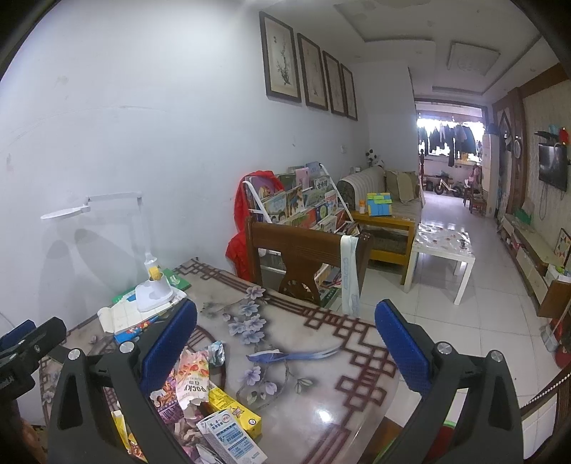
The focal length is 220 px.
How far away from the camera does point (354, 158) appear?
8.536 feet

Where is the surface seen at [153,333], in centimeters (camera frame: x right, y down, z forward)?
(-5.6, 4.0, 7.6)

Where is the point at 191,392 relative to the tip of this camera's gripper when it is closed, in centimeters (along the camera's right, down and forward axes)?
(-15.6, 21.3, 14.6)

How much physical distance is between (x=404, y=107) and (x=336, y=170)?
174.8 cm

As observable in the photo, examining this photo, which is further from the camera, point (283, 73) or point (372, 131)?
point (372, 131)

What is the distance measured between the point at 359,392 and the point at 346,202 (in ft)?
5.647

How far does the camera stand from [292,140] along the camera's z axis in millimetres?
1485

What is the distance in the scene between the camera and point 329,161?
2.018 m

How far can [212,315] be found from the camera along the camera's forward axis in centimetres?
59.7

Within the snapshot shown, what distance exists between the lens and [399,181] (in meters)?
2.682

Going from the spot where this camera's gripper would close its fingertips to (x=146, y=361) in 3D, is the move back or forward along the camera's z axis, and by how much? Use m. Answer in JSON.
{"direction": "back", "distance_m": 0.068}

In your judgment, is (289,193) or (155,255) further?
(289,193)

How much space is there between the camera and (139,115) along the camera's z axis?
62.4cm

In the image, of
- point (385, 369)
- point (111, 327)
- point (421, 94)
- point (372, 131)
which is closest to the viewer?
point (385, 369)

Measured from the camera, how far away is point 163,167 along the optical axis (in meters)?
0.782

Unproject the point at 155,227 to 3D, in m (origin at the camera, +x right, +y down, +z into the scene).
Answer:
(-0.540, -0.056, 0.802)

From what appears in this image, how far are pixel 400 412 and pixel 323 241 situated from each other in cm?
102.0

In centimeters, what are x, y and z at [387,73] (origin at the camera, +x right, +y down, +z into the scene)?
(145.1, -238.8, 219.6)

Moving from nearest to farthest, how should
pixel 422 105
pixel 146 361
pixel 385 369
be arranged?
pixel 146 361, pixel 385 369, pixel 422 105

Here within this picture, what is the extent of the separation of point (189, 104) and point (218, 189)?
1.490 ft

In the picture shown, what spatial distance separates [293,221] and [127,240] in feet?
2.985

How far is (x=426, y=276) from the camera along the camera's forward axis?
178.0 centimetres

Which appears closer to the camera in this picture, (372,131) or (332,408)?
(332,408)

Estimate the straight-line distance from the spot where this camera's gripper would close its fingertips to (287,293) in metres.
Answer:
0.593

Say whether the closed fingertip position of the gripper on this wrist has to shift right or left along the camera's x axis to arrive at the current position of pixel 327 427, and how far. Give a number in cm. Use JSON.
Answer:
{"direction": "right", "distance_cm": 7.1}

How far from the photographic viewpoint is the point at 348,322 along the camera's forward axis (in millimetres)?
512

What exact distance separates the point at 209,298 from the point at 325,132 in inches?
72.05
